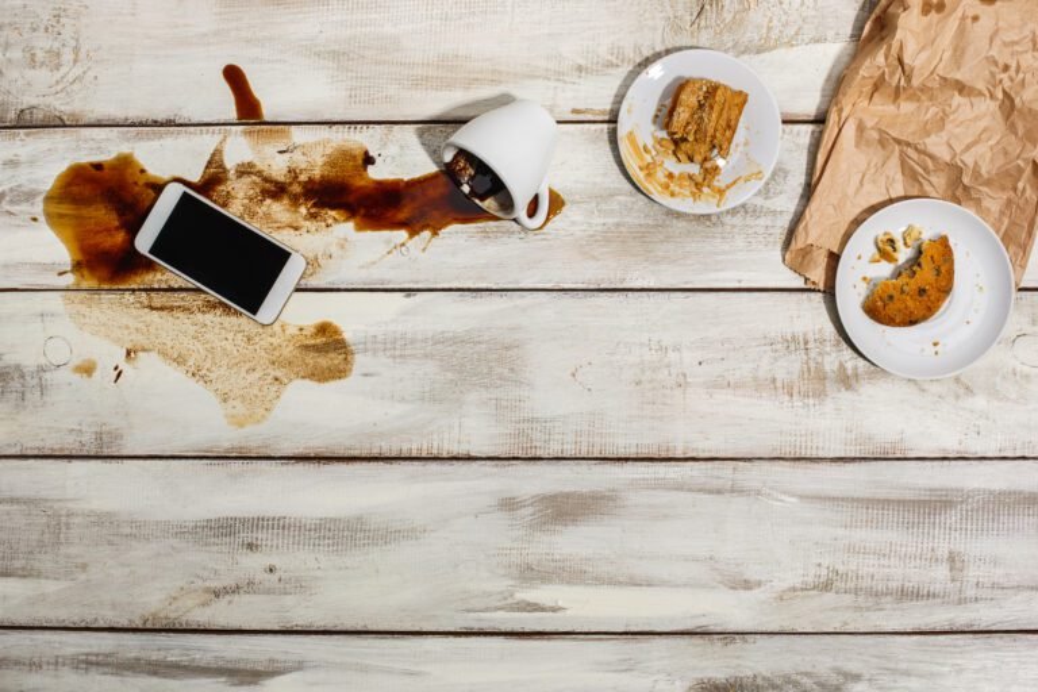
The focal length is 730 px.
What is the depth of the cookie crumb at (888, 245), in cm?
89.8
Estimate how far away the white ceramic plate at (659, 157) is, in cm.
90.0
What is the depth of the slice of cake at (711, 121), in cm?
88.5
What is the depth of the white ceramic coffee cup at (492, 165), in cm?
81.4
